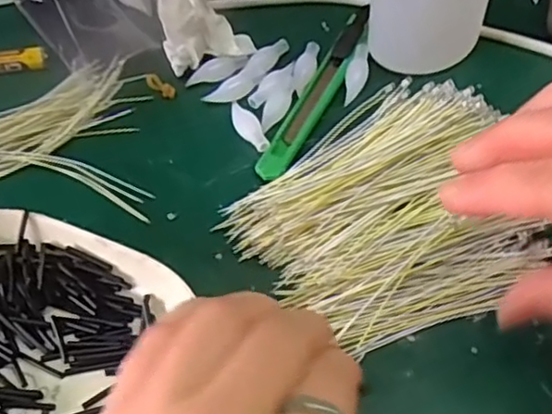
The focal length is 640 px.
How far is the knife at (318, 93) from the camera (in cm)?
31.0
